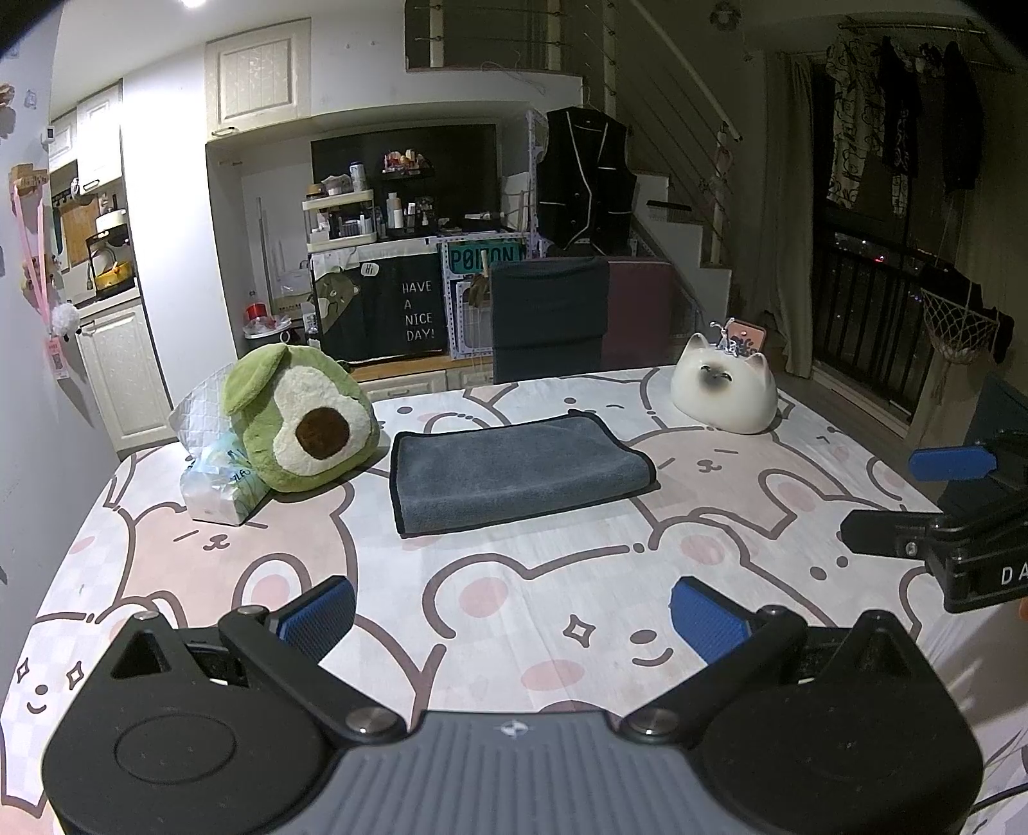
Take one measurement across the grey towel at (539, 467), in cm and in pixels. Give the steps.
Real size ≈ 30.3 cm
Edges: (390, 486), (643, 454)
Size in pixels = √((643 - 390)² + (486 - 454)²) = 255 px
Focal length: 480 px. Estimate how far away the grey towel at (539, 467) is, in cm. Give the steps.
Distance = focal length · real size / size in pixels = 480 · 30.3 / 255 = 57.0 cm
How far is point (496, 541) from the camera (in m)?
0.497
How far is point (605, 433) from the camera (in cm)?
65.0
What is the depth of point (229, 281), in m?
1.859
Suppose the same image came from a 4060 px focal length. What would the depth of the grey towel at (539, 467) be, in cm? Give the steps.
Distance = focal length · real size / size in pixels = 4060 · 30.3 / 255 = 482.4 cm
